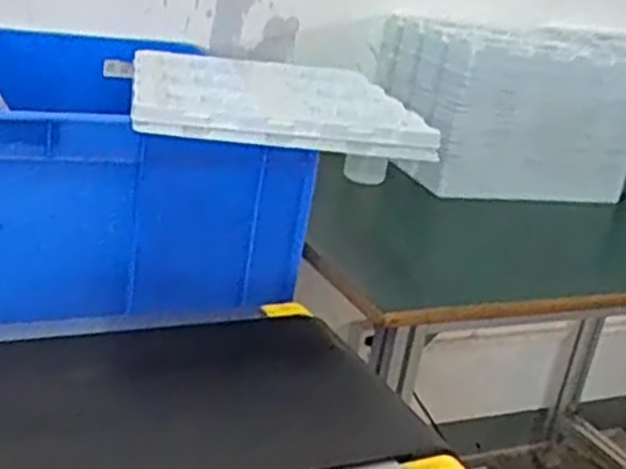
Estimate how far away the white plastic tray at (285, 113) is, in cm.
87.5
